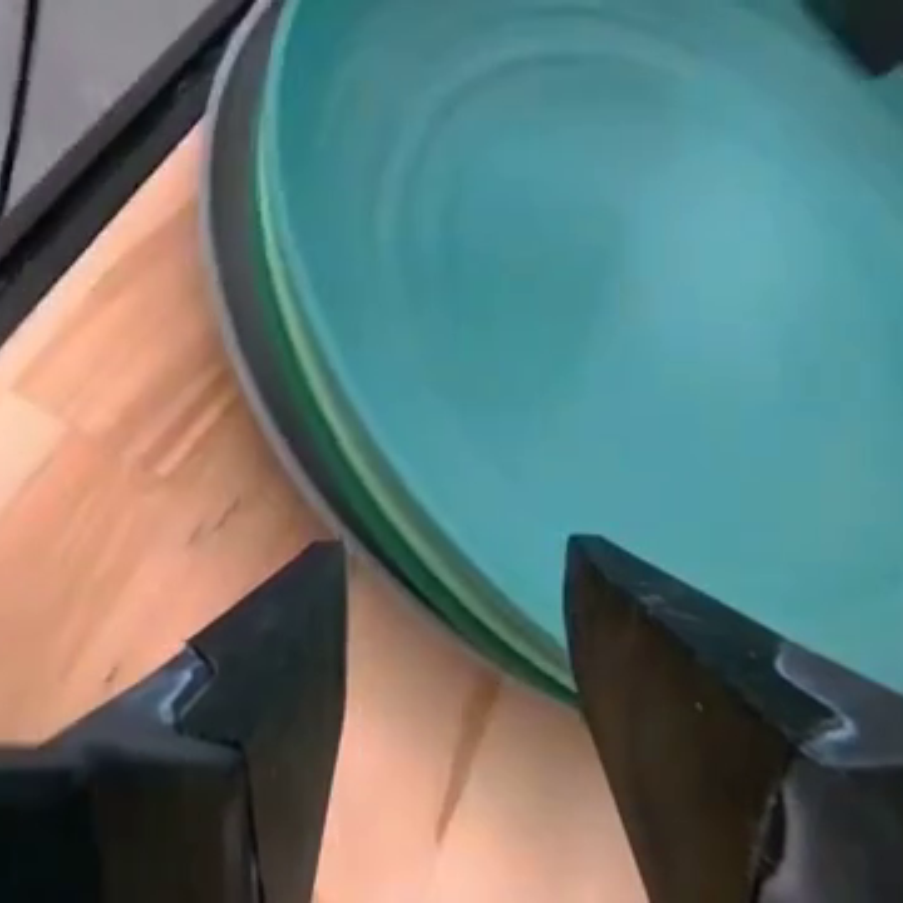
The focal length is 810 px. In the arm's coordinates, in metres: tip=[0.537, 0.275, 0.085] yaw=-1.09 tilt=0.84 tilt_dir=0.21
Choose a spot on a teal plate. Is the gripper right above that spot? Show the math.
Teal plate: pixel (716, 299)
Going straight down, the gripper lands at: (325, 676)
Gap right in the picture ≈ 0.108 m
Gap up in the picture ≈ 0.110 m
Picture right, in the arm's axes = (cos(yaw), sin(yaw)) = (cos(-1.09), sin(-1.09)) = (0.462, -0.887)
Picture up, in the arm's axes = (-sin(yaw), cos(yaw)) = (0.887, 0.462)
Move = gap right * picture right + gap up * picture up = 0.108 * (0.462, -0.887) + 0.110 * (0.887, 0.462) = (0.147, -0.045) m
Goal = tip + move = (0.537, 0.275) + (0.147, -0.045) = (0.684, 0.230) m
Length of the move = sqrt(0.147^2 + (-0.045)^2) = 0.154 m
Lined up (within 0.02 m)? 0.154 >= 0.02, so no
